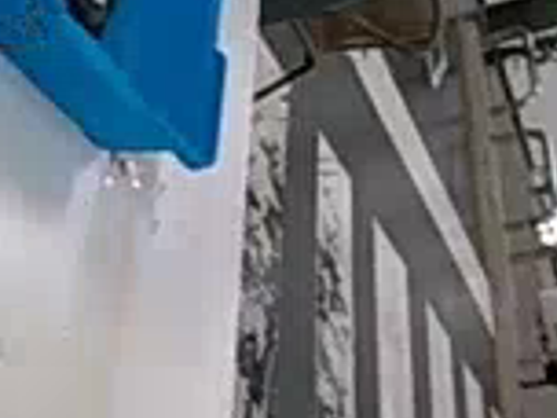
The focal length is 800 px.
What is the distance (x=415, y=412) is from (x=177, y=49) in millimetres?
3715

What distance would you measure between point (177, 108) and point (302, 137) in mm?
2775

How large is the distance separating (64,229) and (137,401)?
0.417ft

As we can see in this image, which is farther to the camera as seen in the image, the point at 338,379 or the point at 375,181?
the point at 375,181

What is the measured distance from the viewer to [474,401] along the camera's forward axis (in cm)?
556.3

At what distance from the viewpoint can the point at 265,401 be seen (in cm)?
245.7

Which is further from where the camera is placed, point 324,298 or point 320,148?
point 320,148

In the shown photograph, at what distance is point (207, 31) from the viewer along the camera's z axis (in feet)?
2.011

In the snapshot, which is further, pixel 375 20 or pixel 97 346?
pixel 375 20

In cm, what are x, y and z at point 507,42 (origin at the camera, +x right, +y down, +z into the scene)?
(249.4, -180.6, 881.2)

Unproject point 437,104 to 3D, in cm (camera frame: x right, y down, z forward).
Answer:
(137.6, -89.3, 696.1)

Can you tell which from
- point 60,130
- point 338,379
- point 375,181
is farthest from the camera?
point 375,181

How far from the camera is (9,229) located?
1.497 feet

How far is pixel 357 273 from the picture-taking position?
3.608 metres

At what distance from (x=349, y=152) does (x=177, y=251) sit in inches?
133.11

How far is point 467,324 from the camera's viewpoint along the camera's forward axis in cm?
586.2

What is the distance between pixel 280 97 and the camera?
10.448 ft

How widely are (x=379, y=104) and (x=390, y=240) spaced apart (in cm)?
92.3

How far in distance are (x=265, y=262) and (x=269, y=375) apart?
0.395m

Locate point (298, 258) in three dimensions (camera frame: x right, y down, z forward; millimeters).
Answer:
(75, 188, 2968)

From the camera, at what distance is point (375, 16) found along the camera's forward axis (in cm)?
231.8

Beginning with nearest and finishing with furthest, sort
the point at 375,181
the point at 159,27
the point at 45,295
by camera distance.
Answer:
the point at 45,295 → the point at 159,27 → the point at 375,181

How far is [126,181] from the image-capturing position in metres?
0.585
